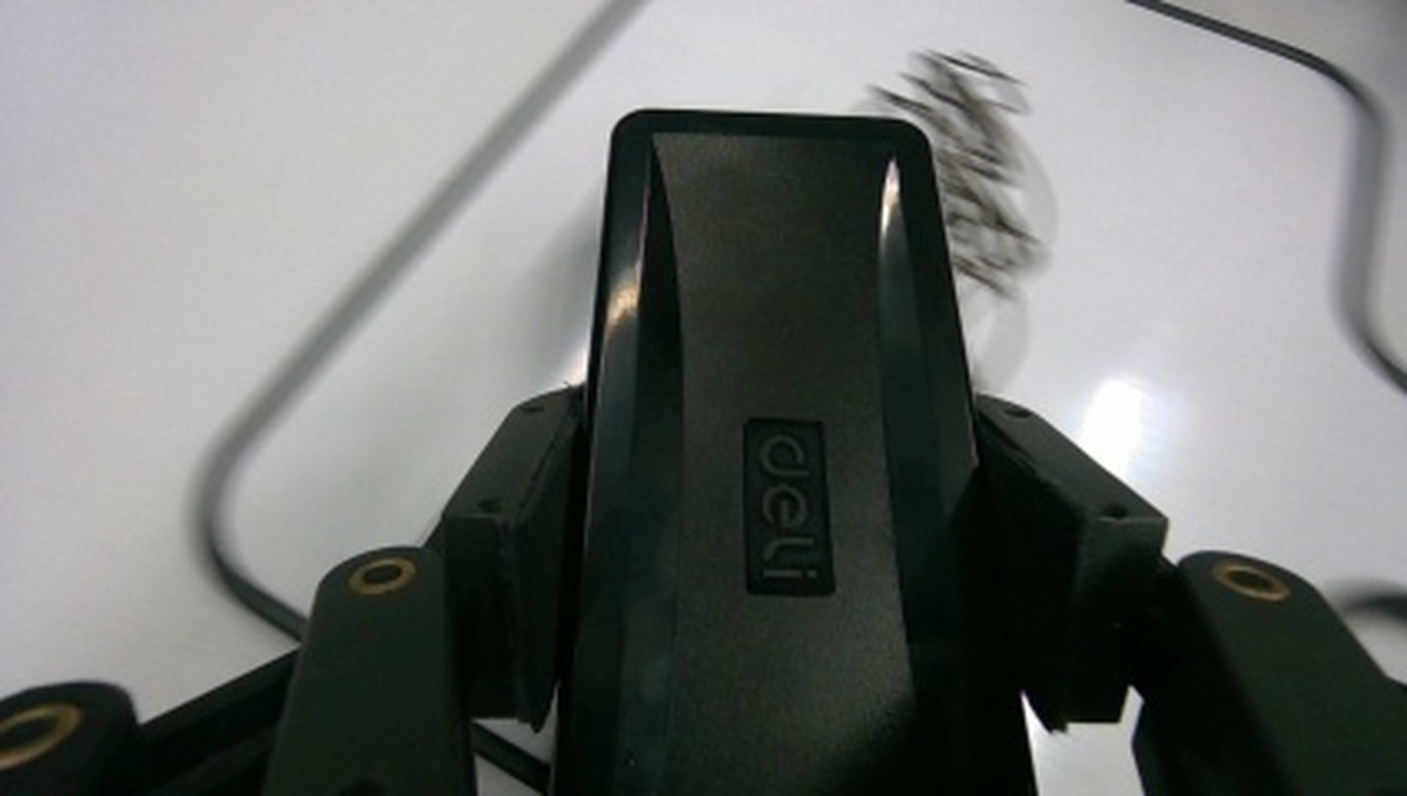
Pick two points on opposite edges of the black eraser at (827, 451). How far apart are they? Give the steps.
Actual size ≈ 4.2 cm
Edge pixels: (592, 451), (973, 451)
Size in the image = 973 - 592 = 381 px
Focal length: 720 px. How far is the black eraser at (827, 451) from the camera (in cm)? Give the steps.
Distance from the camera = focal length · actual size / size in the image = 720 · 4.2 / 381 = 7.9 cm
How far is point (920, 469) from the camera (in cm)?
7.9
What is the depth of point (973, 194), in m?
0.145
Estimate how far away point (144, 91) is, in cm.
15.5
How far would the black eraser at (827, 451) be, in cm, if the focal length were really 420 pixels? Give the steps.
Distance from the camera = focal length · actual size / size in the image = 420 · 4.2 / 381 = 4.6 cm
